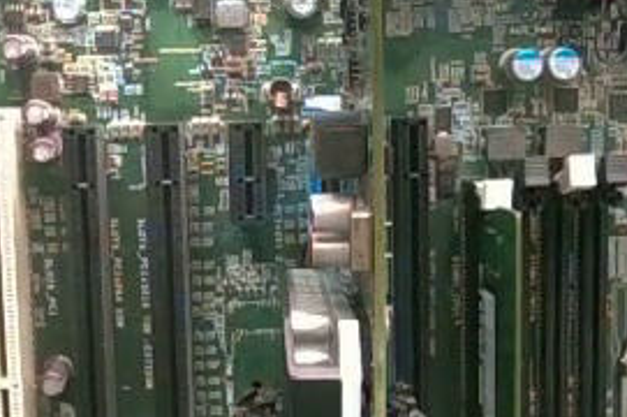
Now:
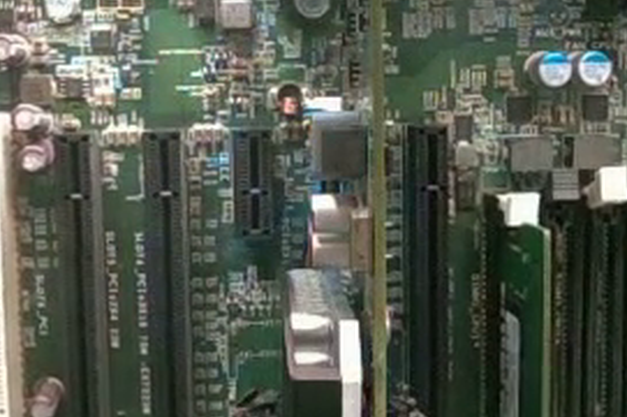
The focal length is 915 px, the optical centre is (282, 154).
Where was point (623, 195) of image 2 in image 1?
[591, 181]
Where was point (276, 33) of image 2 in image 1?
[268, 32]
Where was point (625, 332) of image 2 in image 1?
[595, 309]
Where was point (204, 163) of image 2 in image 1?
[202, 154]
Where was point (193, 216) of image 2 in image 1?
[191, 204]
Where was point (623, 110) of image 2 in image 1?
[592, 102]
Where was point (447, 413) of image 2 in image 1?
[429, 386]
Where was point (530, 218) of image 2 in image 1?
[505, 203]
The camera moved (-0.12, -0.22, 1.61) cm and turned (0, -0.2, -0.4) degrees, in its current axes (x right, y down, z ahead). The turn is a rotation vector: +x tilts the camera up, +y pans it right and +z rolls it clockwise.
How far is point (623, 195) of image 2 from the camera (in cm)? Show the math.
Same point in image 1: (591, 181)
Lens distortion: small
Without the rotation = (591, 181) rotated by (0, 0.2, 0.4) degrees = (594, 183)
Shift in x = 594 - 623 = -29 px
Pixels from centre = 594 - 282 = 312 px
Depth = (focal length * move right - pixels from centre * move ahead) / shift = (915 * (-0.12) - 312 * 1.61) / (-29) = (-109.8 - 502.32) / (-29) = -612.12 / (-29) = 21.1 cm
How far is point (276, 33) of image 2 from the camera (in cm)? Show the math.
Same point in image 1: (268, 32)
Lens distortion: small
Without the rotation = (268, 32) rotated by (0, 0.2, 0.4) degrees = (272, 32)
Shift in x = 272 - 276 = -4 px, too small to triangulate
Depth by eye: about 21.6 cm
